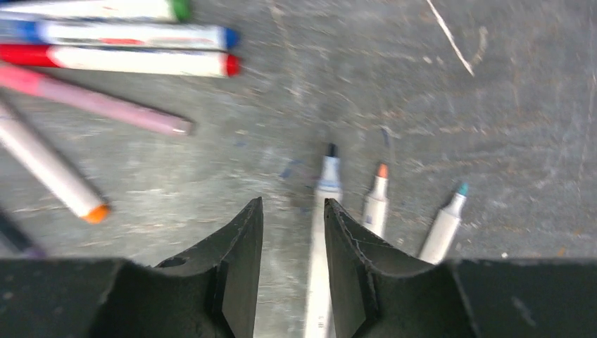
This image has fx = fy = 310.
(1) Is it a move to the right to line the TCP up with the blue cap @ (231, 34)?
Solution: nope
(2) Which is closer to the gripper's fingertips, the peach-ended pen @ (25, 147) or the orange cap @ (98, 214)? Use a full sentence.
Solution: Of the peach-ended pen @ (25, 147) and the orange cap @ (98, 214), the one the claw is nearest to is the orange cap.
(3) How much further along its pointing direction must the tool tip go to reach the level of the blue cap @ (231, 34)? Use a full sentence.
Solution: Moving straight along its axis, the tool tip reaches the level of the blue cap @ (231, 34) after 7.4cm.
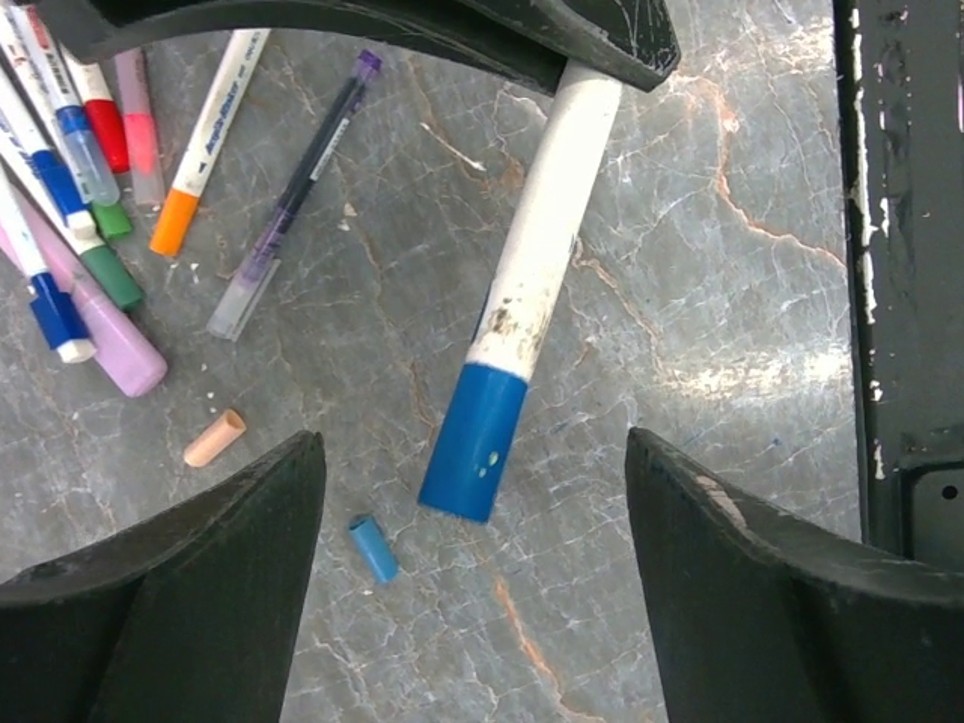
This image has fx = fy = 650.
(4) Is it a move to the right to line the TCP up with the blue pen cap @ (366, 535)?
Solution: nope
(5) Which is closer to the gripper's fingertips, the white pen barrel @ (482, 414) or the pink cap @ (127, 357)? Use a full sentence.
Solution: Of the white pen barrel @ (482, 414) and the pink cap @ (127, 357), the one the claw is nearest to is the white pen barrel.
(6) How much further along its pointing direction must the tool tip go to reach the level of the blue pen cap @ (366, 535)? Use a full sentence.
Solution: Moving straight along its axis, the tool tip reaches the level of the blue pen cap @ (366, 535) after 5.0cm.
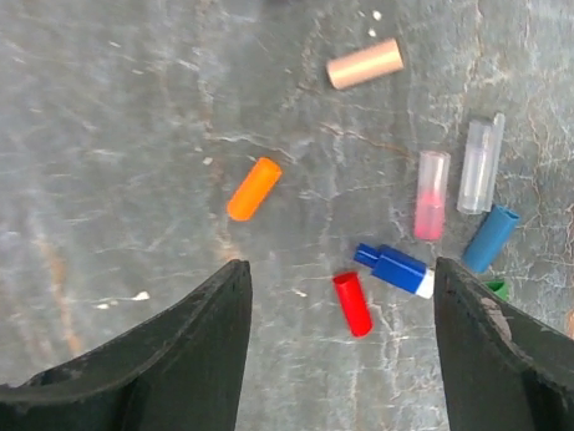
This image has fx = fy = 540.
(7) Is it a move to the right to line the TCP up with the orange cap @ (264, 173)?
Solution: nope
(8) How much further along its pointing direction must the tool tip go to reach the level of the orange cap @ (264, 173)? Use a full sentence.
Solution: Moving straight along its axis, the tool tip reaches the level of the orange cap @ (264, 173) after 8.7cm.
